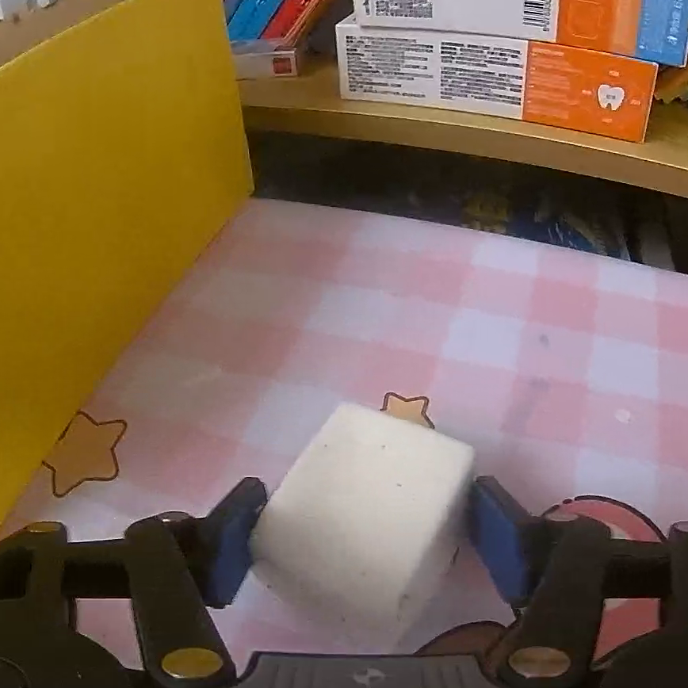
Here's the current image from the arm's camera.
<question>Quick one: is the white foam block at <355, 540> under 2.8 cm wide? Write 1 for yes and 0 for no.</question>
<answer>0</answer>
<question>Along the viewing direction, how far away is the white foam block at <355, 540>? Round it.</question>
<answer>12 cm</answer>
